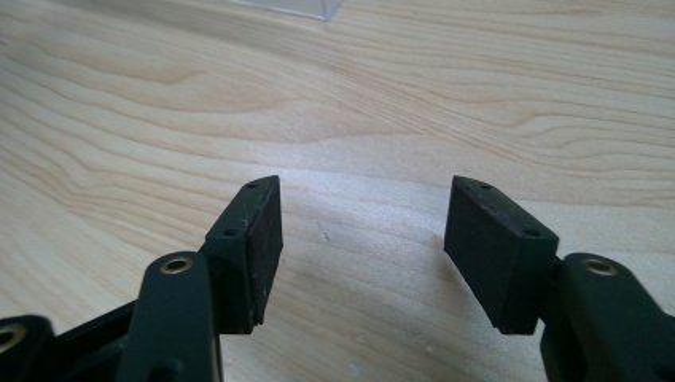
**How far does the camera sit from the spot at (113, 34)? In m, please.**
0.195 meters.

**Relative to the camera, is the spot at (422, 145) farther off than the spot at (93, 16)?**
No.

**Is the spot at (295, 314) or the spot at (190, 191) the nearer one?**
The spot at (295, 314).

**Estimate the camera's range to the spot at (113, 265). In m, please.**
0.127 meters.

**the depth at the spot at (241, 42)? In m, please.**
0.179 meters.

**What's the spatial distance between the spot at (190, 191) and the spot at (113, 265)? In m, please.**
0.038 meters.

